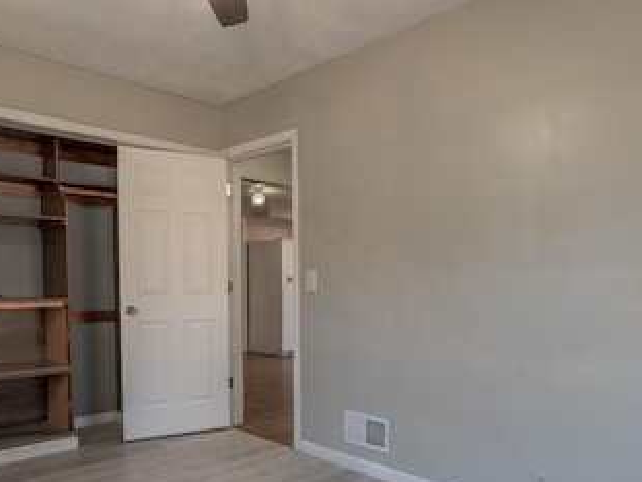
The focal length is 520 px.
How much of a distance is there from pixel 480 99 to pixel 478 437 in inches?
69.1

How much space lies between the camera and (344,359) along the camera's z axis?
332 cm

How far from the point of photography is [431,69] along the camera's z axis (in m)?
2.99

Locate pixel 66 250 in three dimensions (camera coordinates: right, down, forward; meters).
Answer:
(-1.78, 0.09, 3.68)

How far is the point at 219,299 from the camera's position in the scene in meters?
4.22

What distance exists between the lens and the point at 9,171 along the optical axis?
3906mm

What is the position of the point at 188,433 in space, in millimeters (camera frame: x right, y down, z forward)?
(-1042, 1531, 3929)

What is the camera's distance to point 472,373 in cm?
266

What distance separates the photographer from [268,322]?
8.21 meters

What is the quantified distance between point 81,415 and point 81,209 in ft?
5.59

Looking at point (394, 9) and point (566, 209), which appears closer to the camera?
point (566, 209)

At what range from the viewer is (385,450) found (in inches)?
119

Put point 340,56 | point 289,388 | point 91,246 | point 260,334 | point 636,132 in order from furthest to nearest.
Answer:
point 260,334 → point 289,388 → point 91,246 → point 340,56 → point 636,132

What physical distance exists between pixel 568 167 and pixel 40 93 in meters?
3.26

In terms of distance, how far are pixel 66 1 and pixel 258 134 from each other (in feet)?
5.06

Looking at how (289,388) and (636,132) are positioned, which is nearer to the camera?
(636,132)

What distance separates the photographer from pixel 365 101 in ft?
10.9

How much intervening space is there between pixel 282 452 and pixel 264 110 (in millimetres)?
2535

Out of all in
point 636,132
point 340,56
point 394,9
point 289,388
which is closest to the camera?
point 636,132

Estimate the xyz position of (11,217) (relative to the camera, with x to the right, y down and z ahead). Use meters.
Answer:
(-2.11, -0.14, 3.63)

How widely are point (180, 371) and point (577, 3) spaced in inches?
135

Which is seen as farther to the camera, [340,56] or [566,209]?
[340,56]

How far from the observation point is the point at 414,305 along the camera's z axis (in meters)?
2.95
